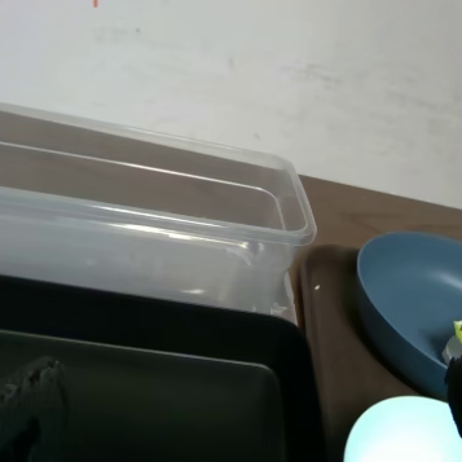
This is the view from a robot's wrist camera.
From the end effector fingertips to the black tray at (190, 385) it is 20.0 centimeters.
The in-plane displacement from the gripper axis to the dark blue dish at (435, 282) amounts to 18.3 centimeters to the right and 16.5 centimeters down.
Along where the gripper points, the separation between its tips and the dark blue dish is 29.0 centimeters.
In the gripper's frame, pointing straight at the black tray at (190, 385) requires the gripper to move down.
